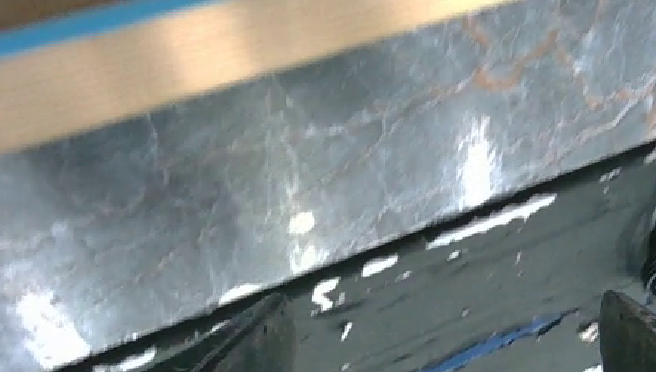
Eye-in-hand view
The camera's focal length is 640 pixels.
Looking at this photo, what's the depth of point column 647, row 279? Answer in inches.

9

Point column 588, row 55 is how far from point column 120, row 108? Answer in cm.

12

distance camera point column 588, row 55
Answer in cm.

17

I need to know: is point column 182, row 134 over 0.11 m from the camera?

Yes

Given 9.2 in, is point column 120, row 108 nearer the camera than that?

Yes

